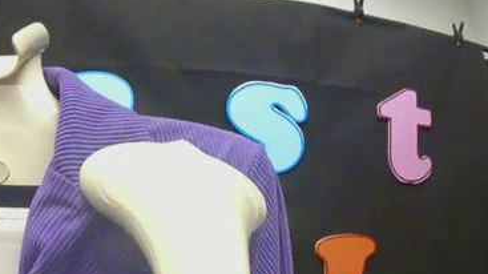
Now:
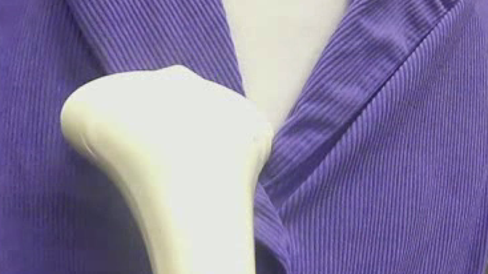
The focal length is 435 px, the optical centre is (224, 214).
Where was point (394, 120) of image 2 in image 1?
out of view
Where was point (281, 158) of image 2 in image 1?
out of view
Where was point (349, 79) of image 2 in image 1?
out of view
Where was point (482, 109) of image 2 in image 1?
out of view
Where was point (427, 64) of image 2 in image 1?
out of view
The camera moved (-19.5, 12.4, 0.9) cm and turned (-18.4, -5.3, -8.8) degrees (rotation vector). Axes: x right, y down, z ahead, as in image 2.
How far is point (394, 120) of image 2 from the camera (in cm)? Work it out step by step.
Match in image 1: out of view, so can't triangulate
Depth ~ 27.0 cm
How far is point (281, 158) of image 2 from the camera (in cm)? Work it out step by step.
Match in image 1: out of view, so can't triangulate
Depth ~ 25.9 cm
